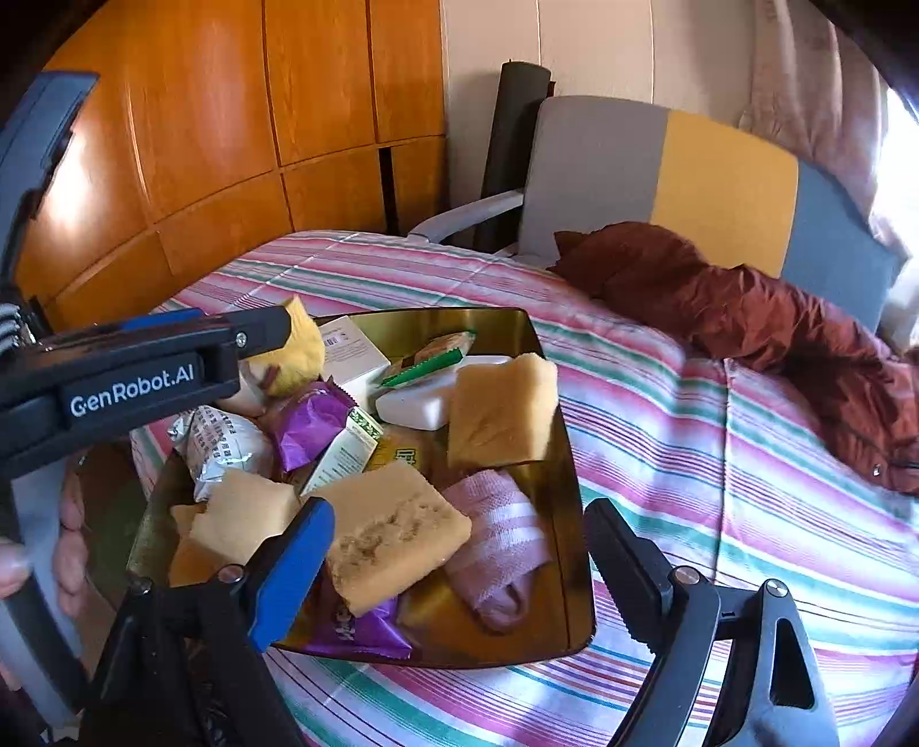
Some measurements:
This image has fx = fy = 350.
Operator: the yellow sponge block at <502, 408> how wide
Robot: ~6.1 cm
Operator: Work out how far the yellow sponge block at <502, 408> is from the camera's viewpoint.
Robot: ~19.7 cm
